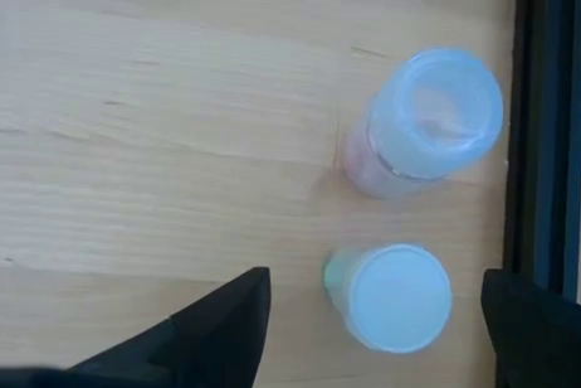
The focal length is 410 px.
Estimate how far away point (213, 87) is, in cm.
15.1
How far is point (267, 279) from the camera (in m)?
0.103
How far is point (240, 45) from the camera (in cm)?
15.3
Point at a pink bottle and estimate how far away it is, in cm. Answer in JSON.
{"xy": [423, 120], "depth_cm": 10.0}
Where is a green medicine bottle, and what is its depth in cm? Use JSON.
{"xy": [386, 296], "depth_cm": 9.5}
